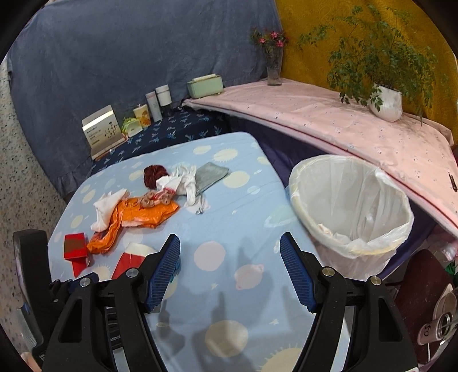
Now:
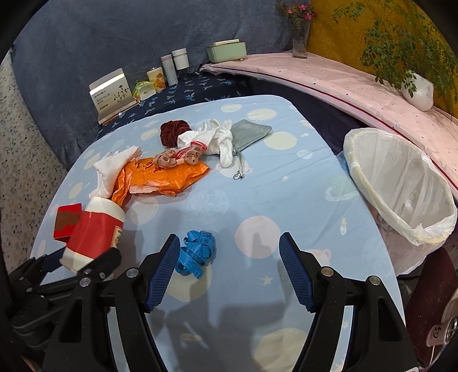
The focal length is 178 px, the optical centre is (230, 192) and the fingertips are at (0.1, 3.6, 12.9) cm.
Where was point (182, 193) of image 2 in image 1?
[159, 225]
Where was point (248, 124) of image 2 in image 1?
[212, 166]
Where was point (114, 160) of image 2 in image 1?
[109, 201]
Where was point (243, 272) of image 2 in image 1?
[198, 281]
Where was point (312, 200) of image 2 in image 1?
[253, 227]
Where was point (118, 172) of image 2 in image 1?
[112, 210]
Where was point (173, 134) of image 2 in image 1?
[153, 178]
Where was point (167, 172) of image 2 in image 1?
[148, 210]
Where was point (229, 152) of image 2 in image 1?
[192, 194]
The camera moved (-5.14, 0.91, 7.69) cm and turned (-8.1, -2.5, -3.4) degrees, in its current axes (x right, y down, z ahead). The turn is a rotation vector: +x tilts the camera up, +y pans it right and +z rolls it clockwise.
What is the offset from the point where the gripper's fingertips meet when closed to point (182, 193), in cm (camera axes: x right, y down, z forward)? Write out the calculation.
In image 1: (159, 225)
Lens distortion: too large to triangulate
Depth by eye: about 23.1 cm
Right of the camera: about -6.4 cm
Down from the camera: about 0.1 cm
Offset = (right, down, depth) - fingertips = (-6.4, 0.1, 23.1) - (0.1, 3.6, 12.9) = (-6.5, -3.5, 10.2) cm
Between the fingers? no
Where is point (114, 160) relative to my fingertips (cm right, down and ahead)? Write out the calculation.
In image 1: (109, 201)
Lens distortion: too large to triangulate
Depth by eye: about 21.8 cm
Right of the camera: about -16.9 cm
Down from the camera: about -4.7 cm
Offset = (right, down, depth) - fingertips = (-16.9, -4.7, 21.8) - (0.1, 3.6, 12.9) = (-17.0, -8.3, 8.9) cm
Between the fingers? no
